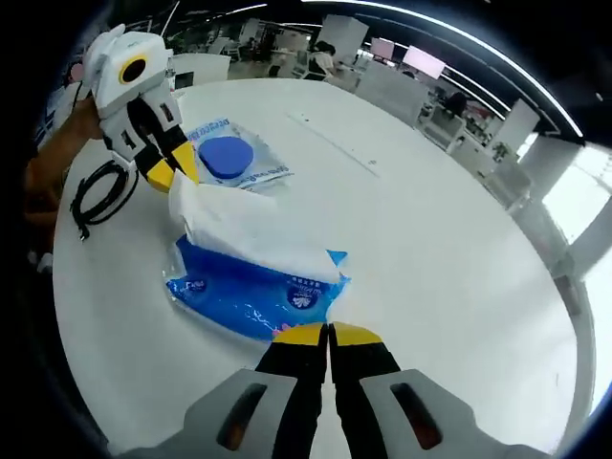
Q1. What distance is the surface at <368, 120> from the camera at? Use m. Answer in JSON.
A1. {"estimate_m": 0.599}

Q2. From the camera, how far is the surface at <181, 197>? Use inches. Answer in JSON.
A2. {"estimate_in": 4.8}

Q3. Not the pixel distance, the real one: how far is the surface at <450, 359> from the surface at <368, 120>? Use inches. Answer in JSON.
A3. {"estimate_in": 26.8}

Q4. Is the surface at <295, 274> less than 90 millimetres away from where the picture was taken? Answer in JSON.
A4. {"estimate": false}

